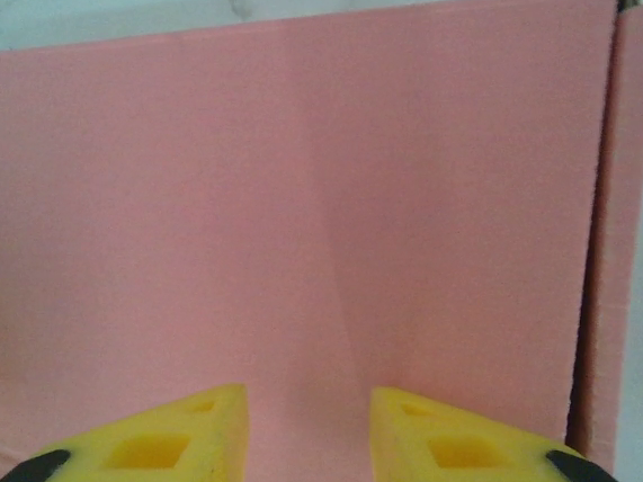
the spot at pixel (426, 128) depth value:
0.09 meters
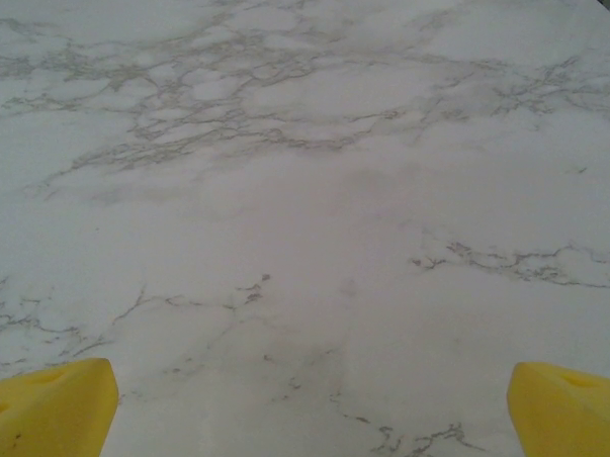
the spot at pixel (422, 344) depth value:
0.15 meters
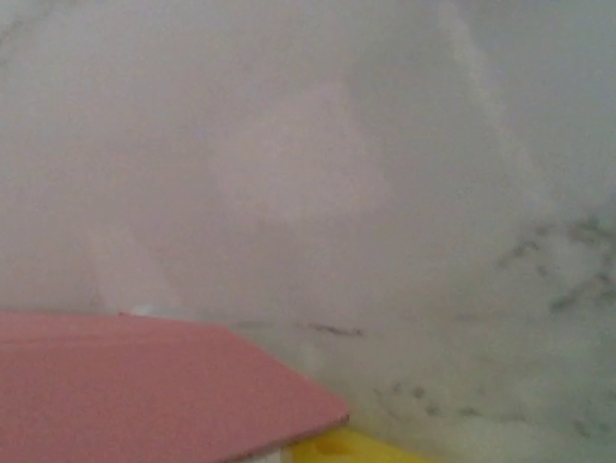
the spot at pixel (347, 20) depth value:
0.09 meters
